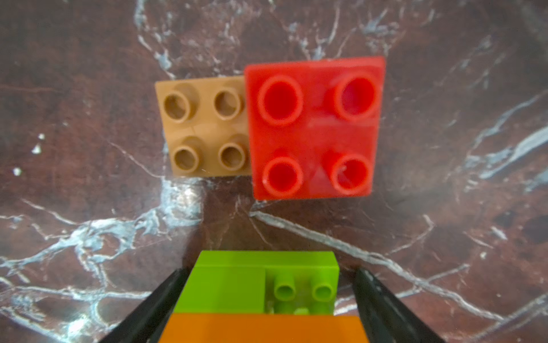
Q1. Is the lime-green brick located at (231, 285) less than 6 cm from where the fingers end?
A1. Yep.

